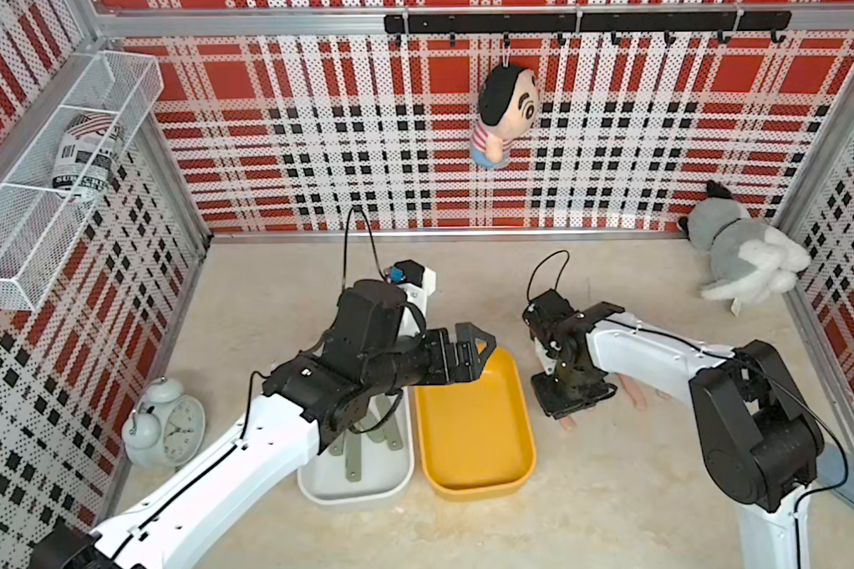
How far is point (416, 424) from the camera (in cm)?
90.2
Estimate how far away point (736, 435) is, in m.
0.544
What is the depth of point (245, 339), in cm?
110.3
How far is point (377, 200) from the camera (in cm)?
123.7
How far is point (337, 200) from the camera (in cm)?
123.6
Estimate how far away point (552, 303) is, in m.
0.837
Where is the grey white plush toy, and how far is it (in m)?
(752, 261), 1.041 m
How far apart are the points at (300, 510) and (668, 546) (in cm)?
52.4
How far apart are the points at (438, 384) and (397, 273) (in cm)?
13.7
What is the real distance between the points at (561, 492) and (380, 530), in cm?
26.9
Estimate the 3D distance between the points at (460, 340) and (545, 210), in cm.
63.5
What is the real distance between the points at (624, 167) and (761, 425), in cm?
71.7
